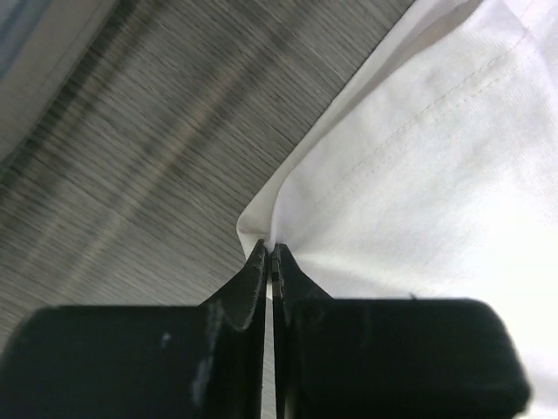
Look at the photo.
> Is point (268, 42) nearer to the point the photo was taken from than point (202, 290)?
yes
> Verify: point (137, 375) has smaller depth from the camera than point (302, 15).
yes
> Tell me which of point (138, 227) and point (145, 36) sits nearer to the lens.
point (145, 36)
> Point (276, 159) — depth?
5.7 in
